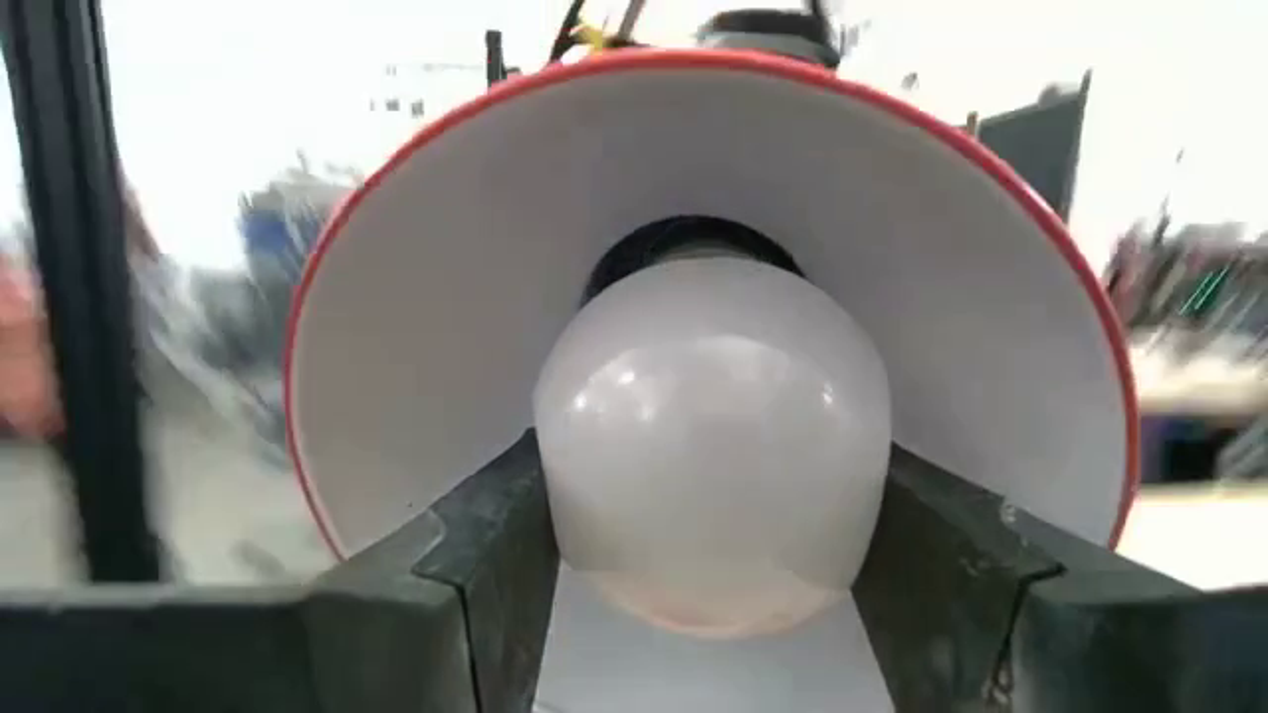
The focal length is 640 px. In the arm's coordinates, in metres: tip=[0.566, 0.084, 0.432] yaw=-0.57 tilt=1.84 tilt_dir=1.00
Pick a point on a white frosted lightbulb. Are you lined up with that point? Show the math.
White frosted lightbulb: pixel (714, 440)
Where the gripper would land, going straight down: (695, 464)
Error right in the image ≈ 0.000 m
Error up in the image ≈ -0.027 m (measured in the arm's xy plane; from this camera angle, the point appears above the landing spot)
Image right, in the arm's axes = (cos(yaw), sin(yaw)) = (cos(-0.57), sin(-0.57)) = (0.842, -0.540)
Image up, in the arm's axes = (-sin(yaw), cos(yaw)) = (0.540, 0.842)
Move = error right * image right + error up * image up = 0.000 * (0.842, -0.540) + (-0.027) * (0.540, 0.842) = (-0.015, -0.023) m
New position = tip + move = (0.566, 0.084) + (-0.015, -0.023) = (0.551, 0.061) m
Length of the move = sqrt((-0.015)^2 + (-0.023)^2) = 0.027 m
Lined up (within 0.02 m)? 0.027 >= 0.02, so no
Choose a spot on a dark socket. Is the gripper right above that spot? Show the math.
Dark socket: pixel (692, 238)
Where the gripper would land, going straight down: (695, 464)
Error right in the image ≈ 0.000 m
Error up in the image ≈ 0.006 m
Image right, in the arm's axes = (cos(yaw), sin(yaw)) = (cos(-0.57), sin(-0.57)) = (0.842, -0.540)
Image up, in the arm's axes = (-sin(yaw), cos(yaw)) = (0.540, 0.842)
Move = error right * image right + error up * image up = 0.000 * (0.842, -0.540) + 0.006 * (0.540, 0.842) = (0.003, 0.005) m
New position = tip + move = (0.566, 0.084) + (0.003, 0.005) = (0.569, 0.089) m
Length of the move = sqrt(0.003^2 + 0.005^2) = 0.006 m
Lined up (within 0.02 m)? 0.006 < 0.02, so yes
